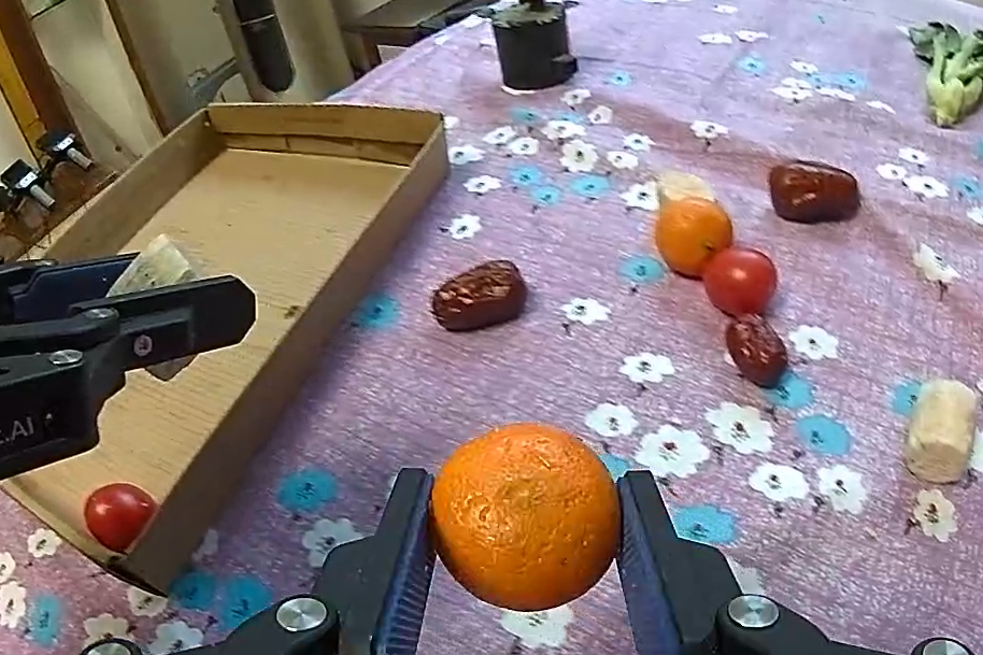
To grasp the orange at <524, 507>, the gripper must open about 3.2 centimetres.
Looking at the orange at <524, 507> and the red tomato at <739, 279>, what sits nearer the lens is the orange.
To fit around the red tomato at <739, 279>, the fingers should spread 3.2 centimetres.
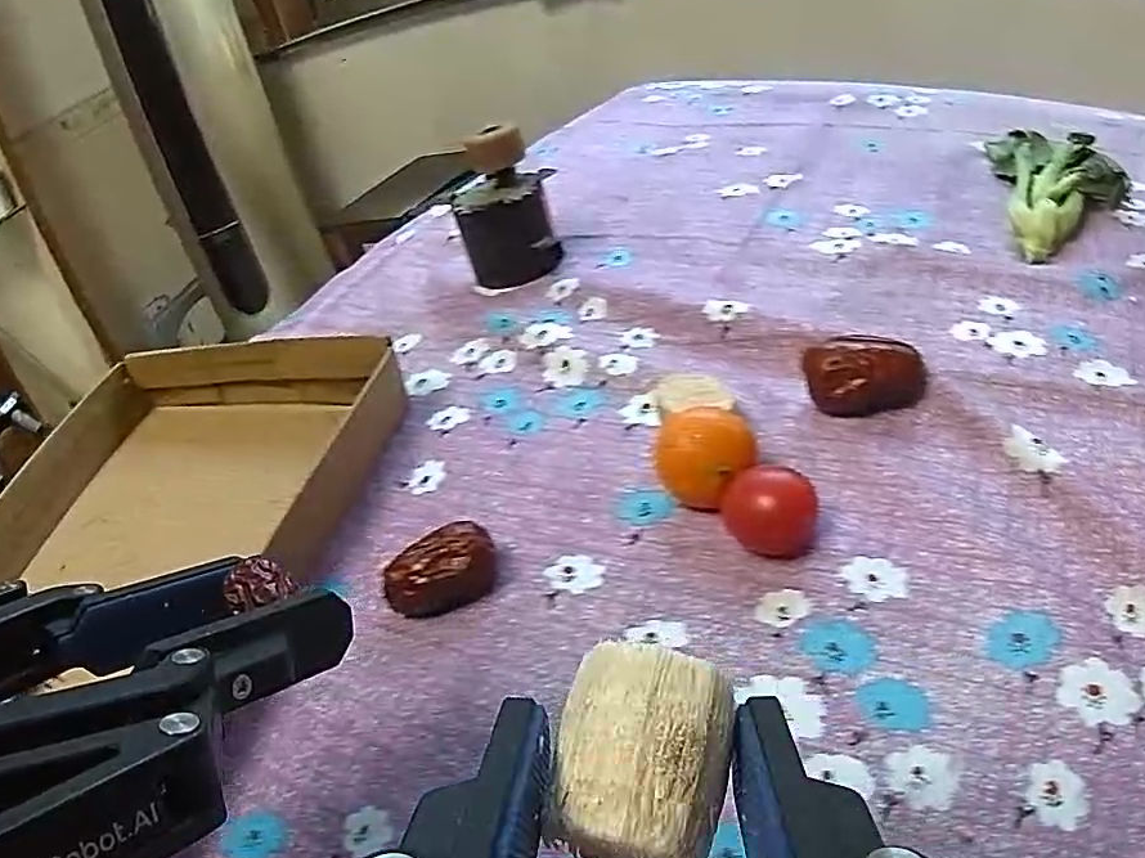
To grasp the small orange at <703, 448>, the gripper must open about 3.3 centimetres.
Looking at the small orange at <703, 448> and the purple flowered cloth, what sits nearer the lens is the purple flowered cloth.
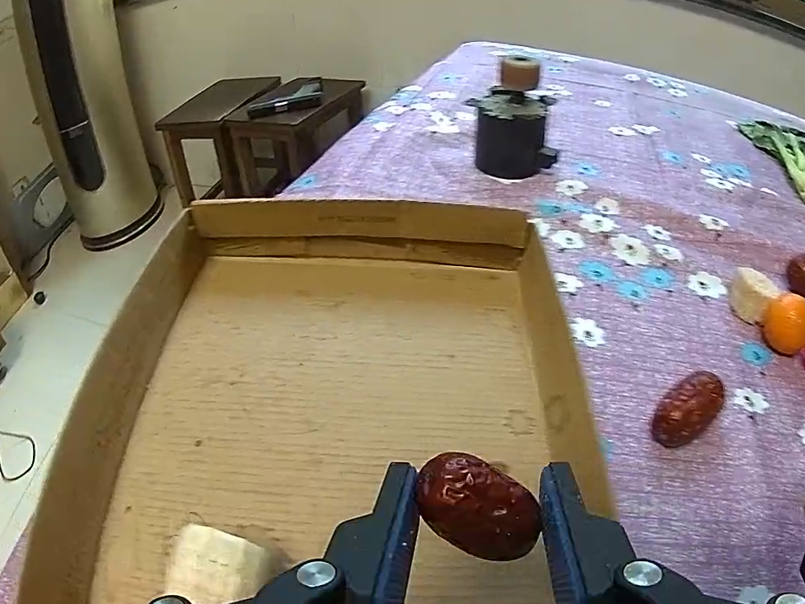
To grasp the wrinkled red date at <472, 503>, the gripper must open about 2.0 centimetres.
